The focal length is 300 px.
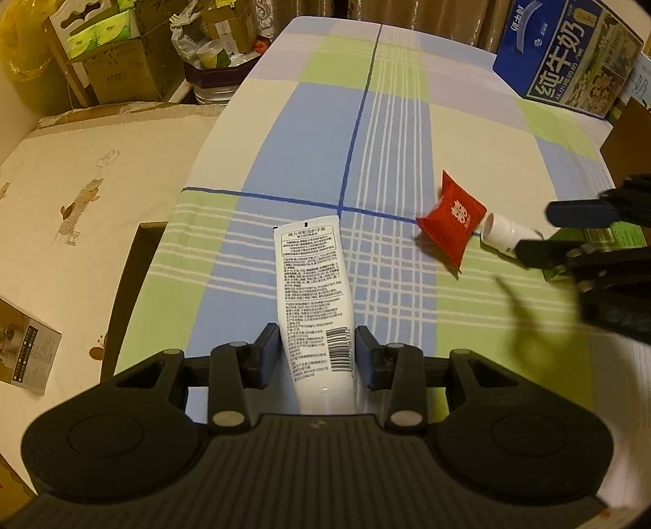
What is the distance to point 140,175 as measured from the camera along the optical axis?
0.608 metres

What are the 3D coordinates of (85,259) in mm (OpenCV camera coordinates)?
(-486, 2, 498)

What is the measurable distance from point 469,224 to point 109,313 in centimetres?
55.5

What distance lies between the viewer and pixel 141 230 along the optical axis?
376mm

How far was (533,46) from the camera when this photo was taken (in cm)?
26.9

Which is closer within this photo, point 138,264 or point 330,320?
point 330,320

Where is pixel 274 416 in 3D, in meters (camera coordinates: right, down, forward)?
(-0.010, 0.035, 0.061)

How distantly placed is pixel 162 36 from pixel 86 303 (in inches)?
32.60

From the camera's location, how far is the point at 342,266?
18.5cm

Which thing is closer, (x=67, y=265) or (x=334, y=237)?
(x=334, y=237)

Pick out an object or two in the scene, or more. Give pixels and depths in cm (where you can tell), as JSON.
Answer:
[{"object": "small white bottle", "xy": [505, 234], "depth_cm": 19.0}, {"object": "red sachet", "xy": [452, 220], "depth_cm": 18.9}, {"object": "table", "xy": [285, 147], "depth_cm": 24.8}, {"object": "cream bed cover", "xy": [81, 195], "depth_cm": 59.0}, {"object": "white tube", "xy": [313, 293], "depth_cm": 17.3}, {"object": "blue milk carton box", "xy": [570, 61]}]

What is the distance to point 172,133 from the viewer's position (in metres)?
0.684

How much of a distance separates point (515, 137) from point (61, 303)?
2.651 ft

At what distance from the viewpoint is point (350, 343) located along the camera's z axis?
0.514ft

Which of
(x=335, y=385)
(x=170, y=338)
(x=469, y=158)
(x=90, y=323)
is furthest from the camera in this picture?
(x=90, y=323)

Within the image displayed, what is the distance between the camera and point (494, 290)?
0.190 m

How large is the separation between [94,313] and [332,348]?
0.512m

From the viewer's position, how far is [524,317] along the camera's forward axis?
0.180 meters
